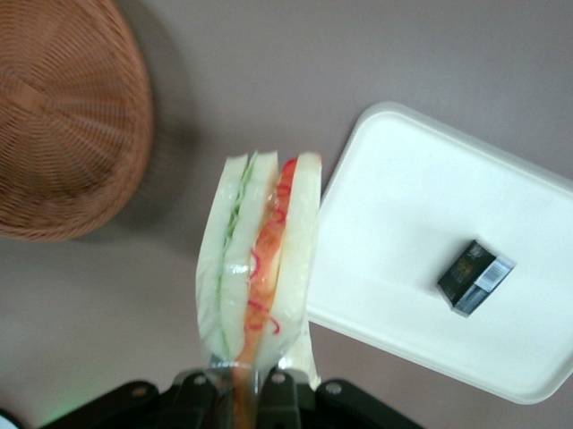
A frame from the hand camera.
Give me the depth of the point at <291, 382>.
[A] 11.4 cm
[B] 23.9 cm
[A]
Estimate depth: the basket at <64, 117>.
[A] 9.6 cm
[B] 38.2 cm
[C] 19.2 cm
[B]
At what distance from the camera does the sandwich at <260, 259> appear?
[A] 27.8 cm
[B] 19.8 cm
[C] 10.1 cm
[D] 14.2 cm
[D]
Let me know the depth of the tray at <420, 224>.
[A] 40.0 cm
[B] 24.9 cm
[A]
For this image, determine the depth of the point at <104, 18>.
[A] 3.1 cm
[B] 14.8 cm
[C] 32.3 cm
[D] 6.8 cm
[C]
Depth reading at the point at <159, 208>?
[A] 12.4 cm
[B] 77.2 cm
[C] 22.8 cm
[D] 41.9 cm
[D]
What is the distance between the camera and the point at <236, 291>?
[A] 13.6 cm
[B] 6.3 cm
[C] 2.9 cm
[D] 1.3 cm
[A]
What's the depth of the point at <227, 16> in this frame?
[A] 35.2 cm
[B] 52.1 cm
[A]
